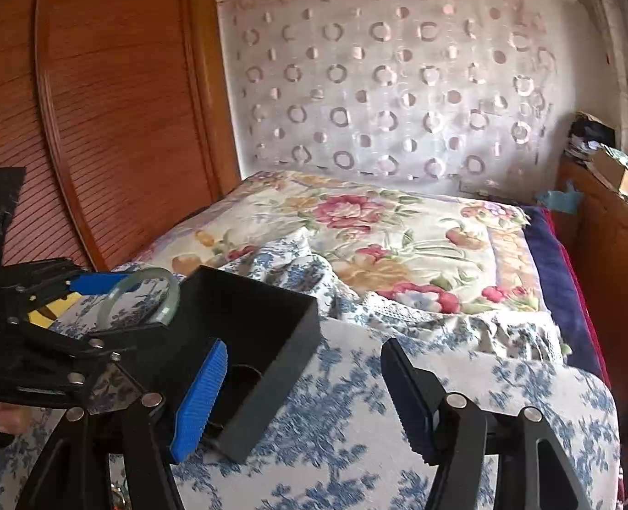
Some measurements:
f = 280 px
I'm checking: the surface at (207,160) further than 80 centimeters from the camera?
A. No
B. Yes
B.
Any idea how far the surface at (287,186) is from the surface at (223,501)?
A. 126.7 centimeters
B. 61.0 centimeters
A.
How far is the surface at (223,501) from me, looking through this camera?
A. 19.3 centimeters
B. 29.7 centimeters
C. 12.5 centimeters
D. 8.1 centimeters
C.
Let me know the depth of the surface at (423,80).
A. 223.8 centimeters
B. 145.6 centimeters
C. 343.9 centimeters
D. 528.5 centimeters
B.
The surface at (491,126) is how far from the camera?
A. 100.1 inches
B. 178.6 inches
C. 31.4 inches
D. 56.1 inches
D.
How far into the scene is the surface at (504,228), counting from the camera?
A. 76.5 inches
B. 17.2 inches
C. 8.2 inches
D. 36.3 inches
D.
